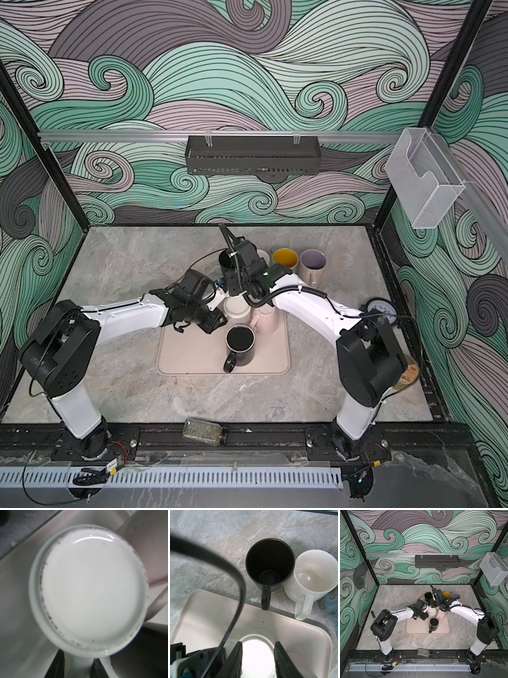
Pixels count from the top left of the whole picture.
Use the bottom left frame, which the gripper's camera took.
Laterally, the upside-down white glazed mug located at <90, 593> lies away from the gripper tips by 0.3 inches to the right.
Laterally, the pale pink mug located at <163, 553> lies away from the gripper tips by 2.5 inches to the right.
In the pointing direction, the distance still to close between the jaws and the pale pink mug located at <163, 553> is 0.7 inches.
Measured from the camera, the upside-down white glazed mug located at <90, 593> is 2.3 inches away.
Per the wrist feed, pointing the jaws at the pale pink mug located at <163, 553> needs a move up.
